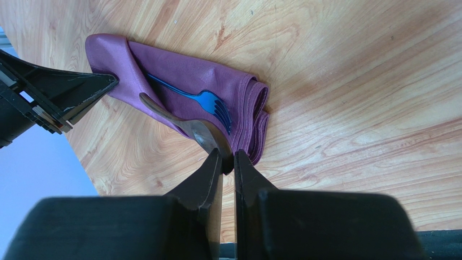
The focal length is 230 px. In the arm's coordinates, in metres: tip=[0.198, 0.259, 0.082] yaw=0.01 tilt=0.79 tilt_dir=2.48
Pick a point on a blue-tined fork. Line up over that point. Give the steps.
Blue-tined fork: pixel (209, 100)
Spot straight below the gripper: (279, 122)
Error right in the image ≈ -0.069 m
Error up in the image ≈ 0.010 m
Image right, in the arm's axes = (cos(yaw), sin(yaw)) = (cos(0.01), sin(0.01)) = (1.000, 0.010)
Image up, in the arm's axes = (-sin(yaw), cos(yaw)) = (-0.010, 1.000)
Move = error right * image right + error up * image up = -0.069 * (1.000, 0.010) + 0.010 * (-0.010, 1.000) = (-0.069, 0.009) m
New position = tip + move = (0.198, 0.259) + (-0.069, 0.009) = (0.129, 0.268) m
Distance to move = sqrt((-0.069)^2 + 0.009^2) = 0.070 m
Lined up already (within 0.02 m)? 0.070 >= 0.02, so no
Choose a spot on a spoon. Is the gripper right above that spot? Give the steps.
Spoon: pixel (203, 132)
Spot straight below the gripper: (279, 122)
Error right in the image ≈ -0.031 m
Error up in the image ≈ 0.004 m
Image right, in the arm's axes = (cos(yaw), sin(yaw)) = (cos(0.01), sin(0.01)) = (1.000, 0.010)
Image up, in the arm's axes = (-sin(yaw), cos(yaw)) = (-0.010, 1.000)
Move = error right * image right + error up * image up = -0.031 * (1.000, 0.010) + 0.004 * (-0.010, 1.000) = (-0.031, 0.004) m
New position = tip + move = (0.198, 0.259) + (-0.031, 0.004) = (0.167, 0.263) m
Distance to move = sqrt((-0.031)^2 + 0.004^2) = 0.031 m
Lined up (within 0.02 m)? 0.031 >= 0.02, so no
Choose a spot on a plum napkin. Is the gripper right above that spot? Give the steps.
Plum napkin: pixel (178, 70)
Spot straight below the gripper: (279, 122)
Error right in the image ≈ -0.107 m
Error up in the image ≈ 0.035 m
Image right, in the arm's axes = (cos(yaw), sin(yaw)) = (cos(0.01), sin(0.01)) = (1.000, 0.010)
Image up, in the arm's axes = (-sin(yaw), cos(yaw)) = (-0.010, 1.000)
Move = error right * image right + error up * image up = -0.107 * (1.000, 0.010) + 0.035 * (-0.010, 1.000) = (-0.107, 0.034) m
New position = tip + move = (0.198, 0.259) + (-0.107, 0.034) = (0.091, 0.293) m
Distance to move = sqrt((-0.107)^2 + 0.034^2) = 0.112 m
Lined up (within 0.02 m)? 0.112 >= 0.02, so no
